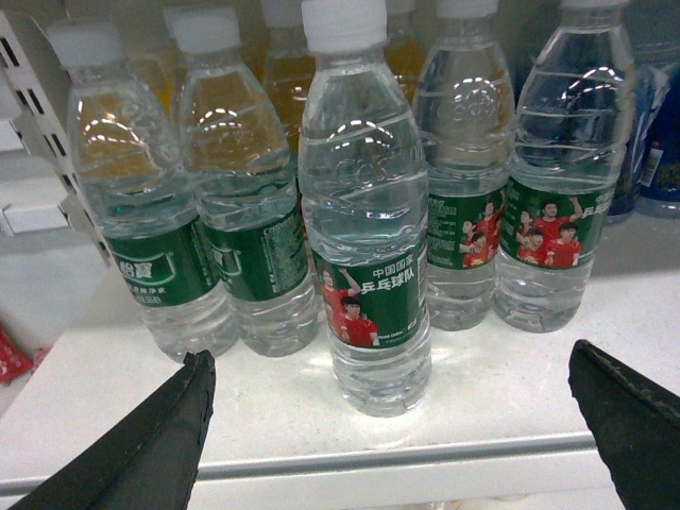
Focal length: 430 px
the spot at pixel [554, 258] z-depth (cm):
27
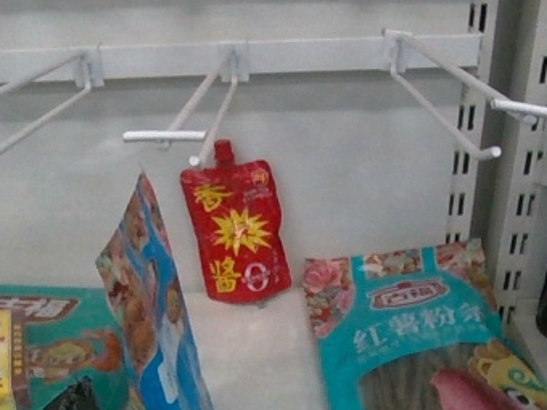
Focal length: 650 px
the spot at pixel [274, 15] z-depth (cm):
61
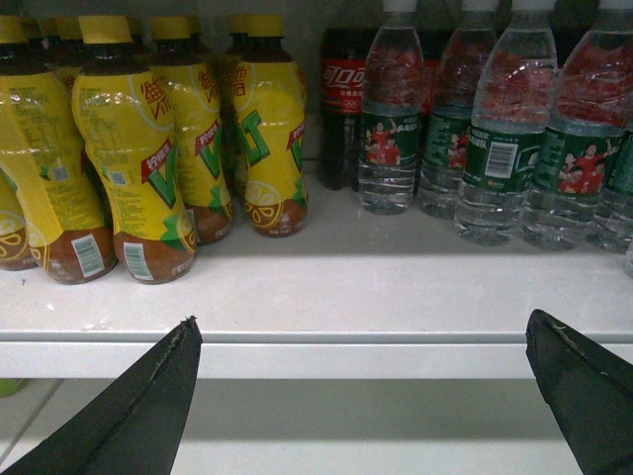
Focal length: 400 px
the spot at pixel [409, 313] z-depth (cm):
32
